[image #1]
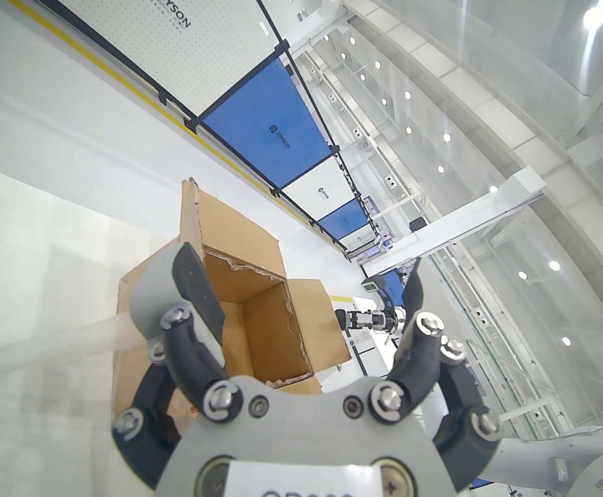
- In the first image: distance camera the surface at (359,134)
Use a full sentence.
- The surface at (359,134) appears at a camera distance of 6.98 metres.
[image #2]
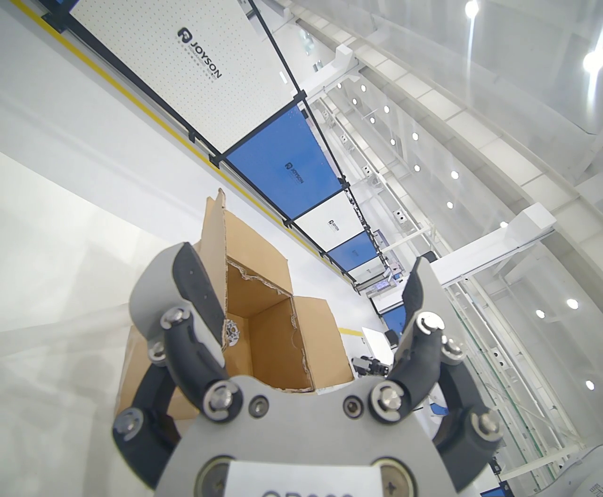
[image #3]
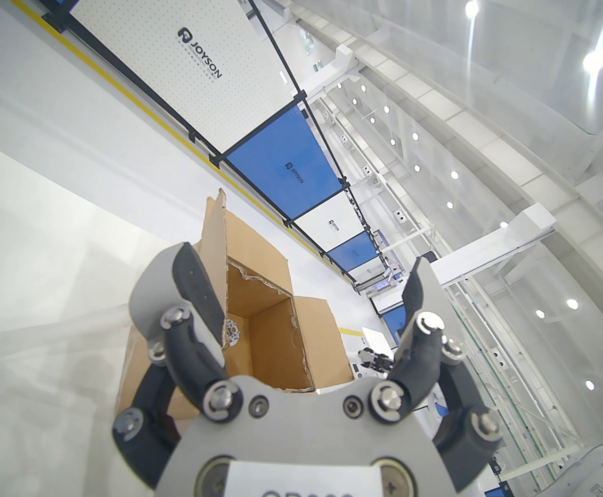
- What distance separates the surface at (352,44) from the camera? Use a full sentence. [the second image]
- The surface at (352,44) is at a depth of 6.27 metres.
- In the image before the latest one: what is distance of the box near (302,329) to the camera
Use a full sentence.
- The box near (302,329) lies at roughly 0.56 metres from the camera.
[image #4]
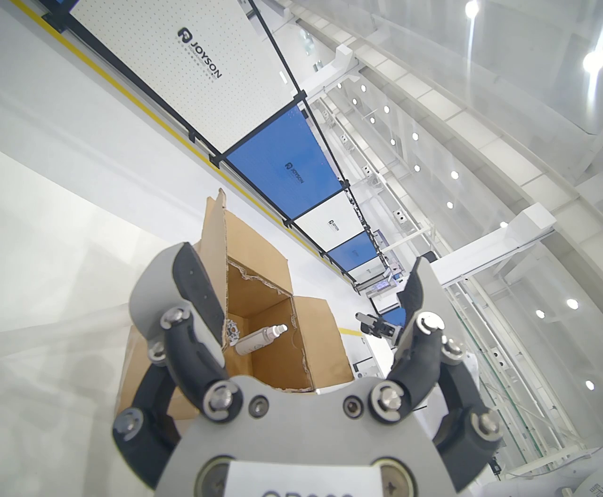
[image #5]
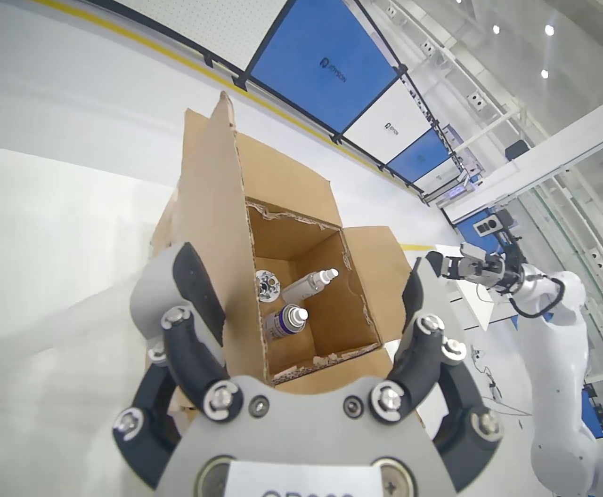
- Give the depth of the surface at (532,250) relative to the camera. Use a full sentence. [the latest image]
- The estimated depth of the surface at (532,250) from the camera is 4.82 metres.
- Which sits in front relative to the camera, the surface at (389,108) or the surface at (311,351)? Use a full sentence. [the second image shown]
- Looking at the surface at (389,108) and the surface at (311,351), the camera sits closer to the surface at (311,351).
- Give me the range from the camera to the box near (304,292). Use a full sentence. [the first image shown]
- The camera is separated from the box near (304,292) by 0.60 metres.
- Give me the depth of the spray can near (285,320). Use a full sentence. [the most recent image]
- Measured from the camera, the spray can near (285,320) is 0.35 metres away.
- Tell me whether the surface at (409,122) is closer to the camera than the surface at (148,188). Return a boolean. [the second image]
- false
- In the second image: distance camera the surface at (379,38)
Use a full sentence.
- Relative to the camera, the surface at (379,38) sits at a depth of 5.76 metres.
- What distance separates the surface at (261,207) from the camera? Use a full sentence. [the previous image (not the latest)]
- The depth of the surface at (261,207) is 2.92 metres.
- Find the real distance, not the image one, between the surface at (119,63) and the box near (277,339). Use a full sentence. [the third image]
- The 3D distance between the surface at (119,63) and the box near (277,339) comes to 2.26 metres.
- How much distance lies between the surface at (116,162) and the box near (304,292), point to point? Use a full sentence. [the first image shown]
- Going straight from the surface at (116,162) to the box near (304,292) covers 1.39 metres.
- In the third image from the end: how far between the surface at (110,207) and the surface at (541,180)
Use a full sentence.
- Measured in 3D, the distance from the surface at (110,207) to the surface at (541,180) is 7.29 metres.
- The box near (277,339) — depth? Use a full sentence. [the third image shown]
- Seen from the camera, the box near (277,339) lies at a depth of 0.57 metres.
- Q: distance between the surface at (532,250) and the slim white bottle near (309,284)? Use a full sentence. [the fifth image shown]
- The real-world distance between the surface at (532,250) and the slim white bottle near (309,284) is approximately 6.80 metres.
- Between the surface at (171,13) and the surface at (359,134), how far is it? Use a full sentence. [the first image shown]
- The vector from the surface at (359,134) to the surface at (171,13) has a length of 6.46 metres.
